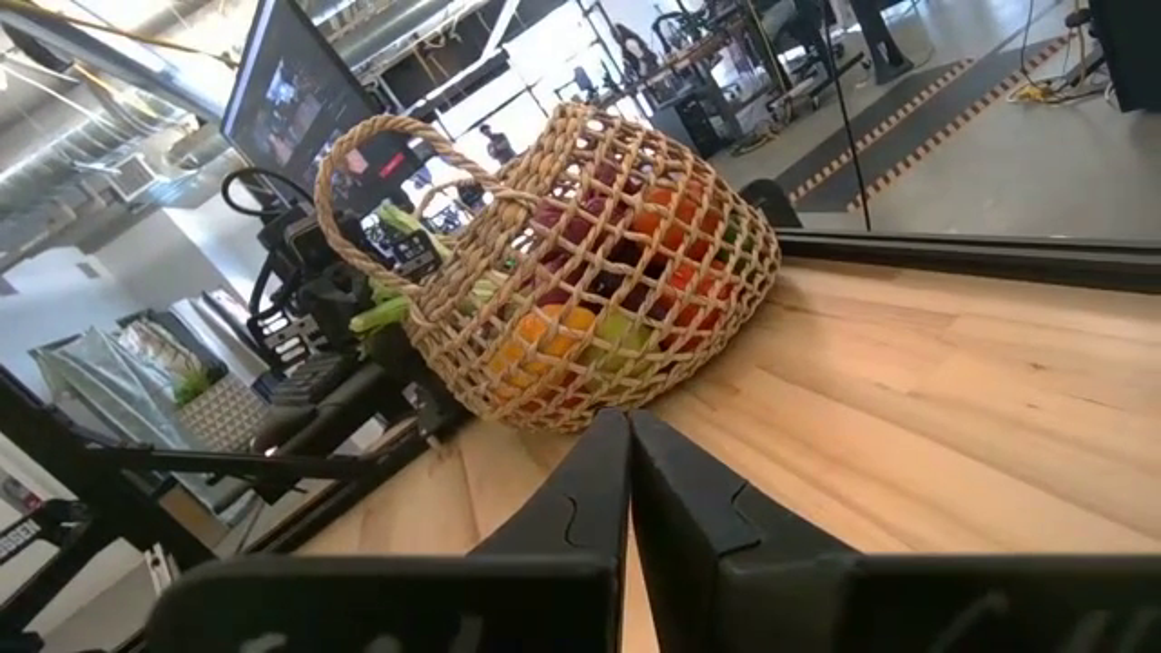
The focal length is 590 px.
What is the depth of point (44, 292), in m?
4.096
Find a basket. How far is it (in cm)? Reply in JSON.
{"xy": [603, 280], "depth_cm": 42.4}
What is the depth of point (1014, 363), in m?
0.313
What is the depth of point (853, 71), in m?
4.149
